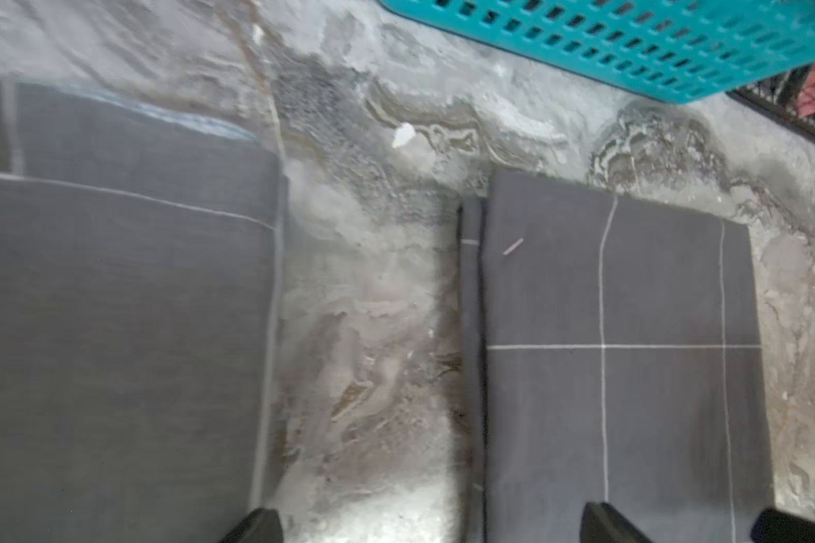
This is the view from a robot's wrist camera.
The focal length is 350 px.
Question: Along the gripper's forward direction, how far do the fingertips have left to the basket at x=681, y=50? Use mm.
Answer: approximately 122 mm

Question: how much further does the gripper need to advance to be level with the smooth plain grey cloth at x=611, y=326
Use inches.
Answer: approximately 3.5 in

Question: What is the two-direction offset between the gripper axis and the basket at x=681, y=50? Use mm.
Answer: 108 mm to the right, 116 mm up

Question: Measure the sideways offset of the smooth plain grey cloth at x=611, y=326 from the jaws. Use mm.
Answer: 88 mm to the right

